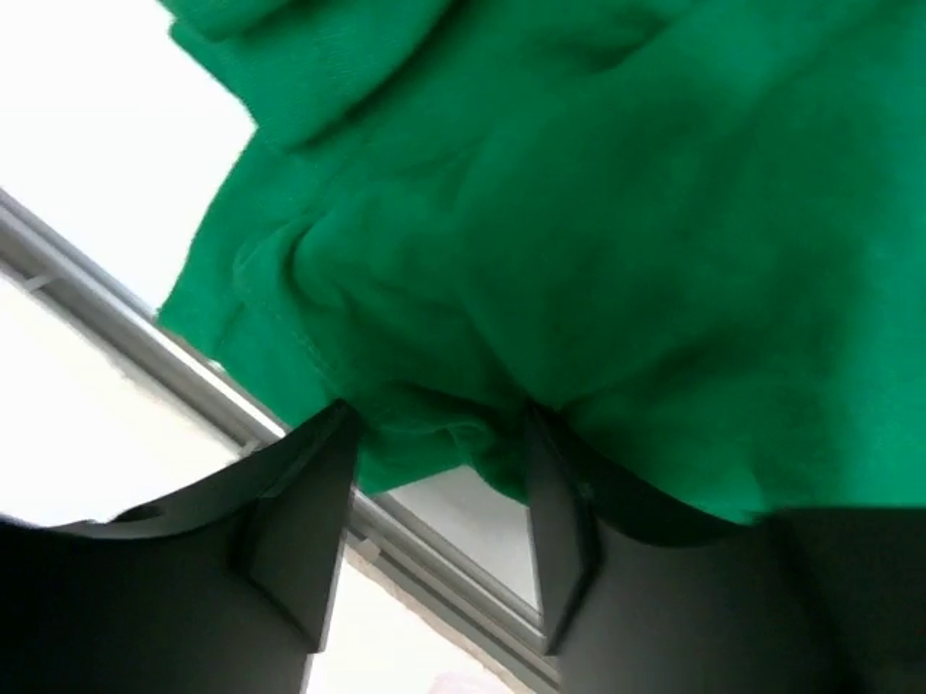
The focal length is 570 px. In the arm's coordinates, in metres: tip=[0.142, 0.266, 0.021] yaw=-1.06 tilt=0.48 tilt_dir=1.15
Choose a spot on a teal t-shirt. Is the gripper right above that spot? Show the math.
Teal t-shirt: pixel (634, 217)
Spot straight below the gripper: (439, 418)
Gap right in the picture: about 0.041 m
Gap up in the picture: about 0.059 m
Picture right, in the arm's axes = (cos(yaw), sin(yaw)) = (cos(-1.06), sin(-1.06)) = (0.489, -0.872)
Picture up, in the arm's axes = (-sin(yaw), cos(yaw)) = (0.872, 0.489)
Move = gap right * picture right + gap up * picture up = 0.041 * (0.489, -0.872) + 0.059 * (0.872, 0.489) = (0.071, -0.007) m
Target = tip + move = (0.142, 0.266) + (0.071, -0.007) = (0.213, 0.259) m
Length of the move = sqrt(0.071^2 + (-0.007)^2) = 0.071 m
Lined up (within 0.02 m)? 0.071 >= 0.02, so no
